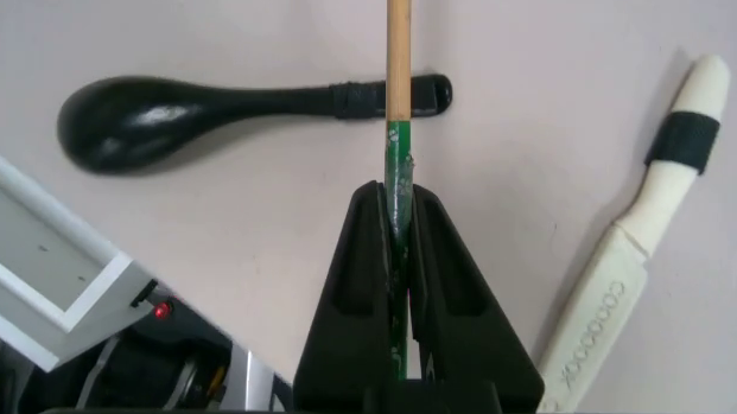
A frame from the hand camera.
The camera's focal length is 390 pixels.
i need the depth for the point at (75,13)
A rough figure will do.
It's roughly 18 cm from the lens.
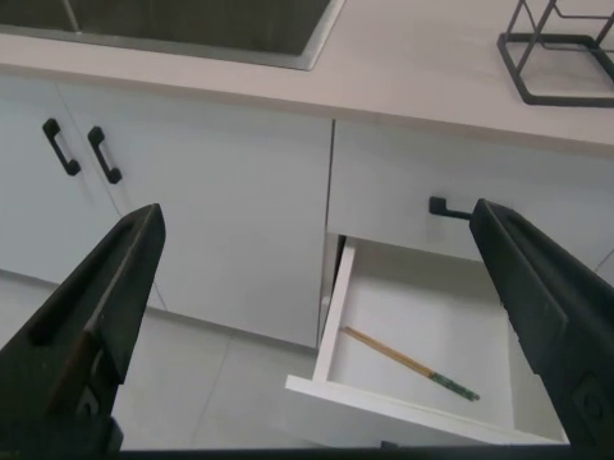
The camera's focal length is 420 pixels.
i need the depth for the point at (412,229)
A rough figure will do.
It's roughly 62 cm from the lens.
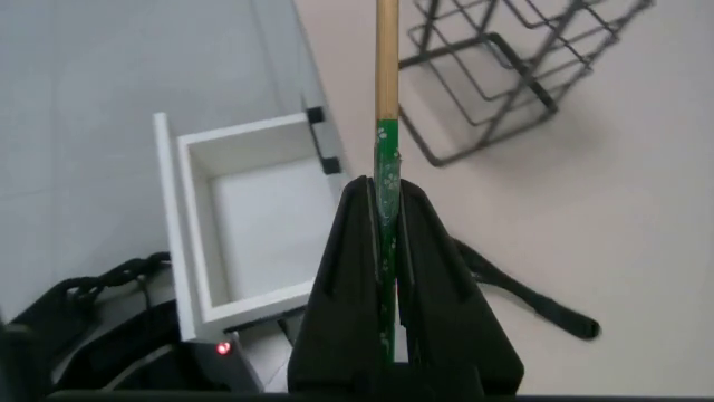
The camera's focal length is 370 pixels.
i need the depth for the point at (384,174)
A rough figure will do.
It's roughly 11 cm from the lens.
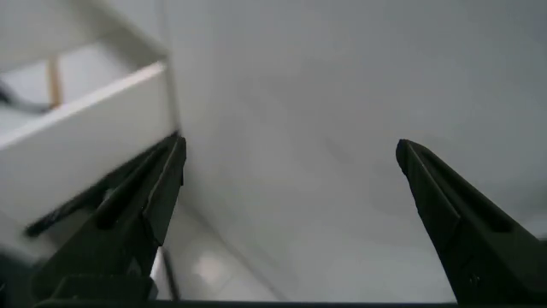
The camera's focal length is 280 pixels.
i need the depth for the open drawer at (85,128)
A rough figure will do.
It's roughly 35 cm from the lens.
